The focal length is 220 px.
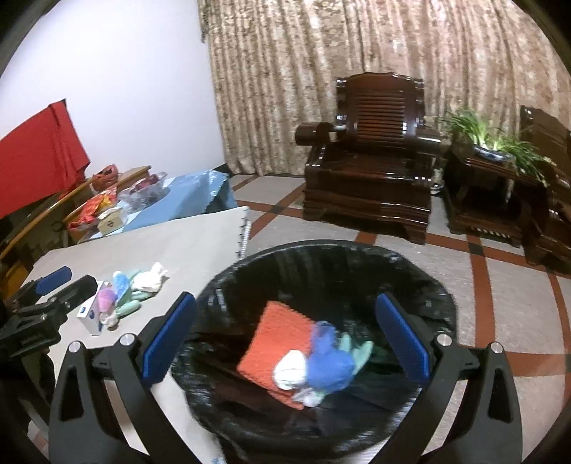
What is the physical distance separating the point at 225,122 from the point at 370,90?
174.0 centimetres

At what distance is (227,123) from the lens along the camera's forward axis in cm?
233.3

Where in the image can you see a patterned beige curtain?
(372, 41)

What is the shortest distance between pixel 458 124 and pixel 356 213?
3.199 feet

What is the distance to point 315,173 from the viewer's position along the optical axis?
4.127 feet

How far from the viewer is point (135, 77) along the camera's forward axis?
1.28 m

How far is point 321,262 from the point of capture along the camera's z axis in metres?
0.37

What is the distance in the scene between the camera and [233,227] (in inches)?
21.39

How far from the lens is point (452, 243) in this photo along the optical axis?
1.01 metres

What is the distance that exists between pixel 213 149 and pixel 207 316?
100.33 inches

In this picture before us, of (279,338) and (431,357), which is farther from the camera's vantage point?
(279,338)

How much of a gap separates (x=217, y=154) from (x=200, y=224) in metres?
2.23

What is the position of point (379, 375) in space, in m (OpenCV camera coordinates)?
(0.123, 0.187, 0.227)

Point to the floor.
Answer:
(500,286)

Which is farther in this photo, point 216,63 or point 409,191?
point 216,63

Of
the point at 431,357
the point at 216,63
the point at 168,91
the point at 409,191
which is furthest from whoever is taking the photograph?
the point at 216,63

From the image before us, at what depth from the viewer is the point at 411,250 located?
1.04 metres

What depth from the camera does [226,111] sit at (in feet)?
7.37

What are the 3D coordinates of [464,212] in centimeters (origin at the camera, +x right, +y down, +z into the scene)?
(109.7, -13.2, 101.2)
